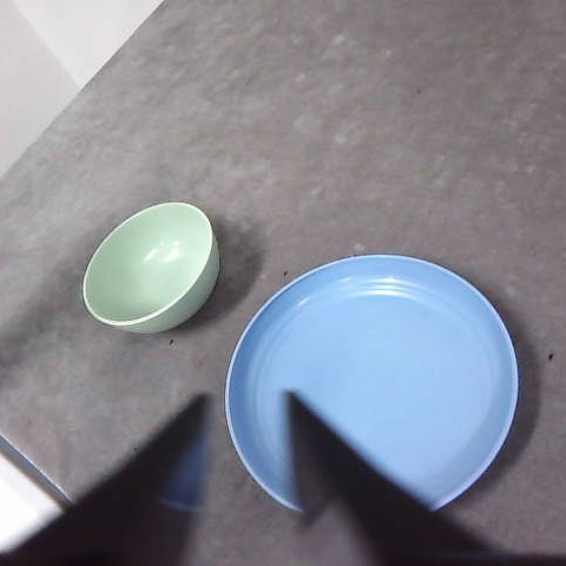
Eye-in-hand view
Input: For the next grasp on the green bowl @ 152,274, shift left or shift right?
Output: left
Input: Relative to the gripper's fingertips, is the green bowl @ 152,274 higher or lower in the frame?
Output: higher
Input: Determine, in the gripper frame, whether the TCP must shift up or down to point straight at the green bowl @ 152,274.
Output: down
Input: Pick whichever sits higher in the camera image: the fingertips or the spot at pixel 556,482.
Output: the fingertips
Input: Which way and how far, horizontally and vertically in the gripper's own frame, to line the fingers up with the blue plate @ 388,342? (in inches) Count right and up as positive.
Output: (4.1, -4.4)
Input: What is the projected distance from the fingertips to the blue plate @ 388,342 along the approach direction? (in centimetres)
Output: 24.3
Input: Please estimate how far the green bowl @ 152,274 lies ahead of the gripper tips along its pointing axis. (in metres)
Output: 0.402
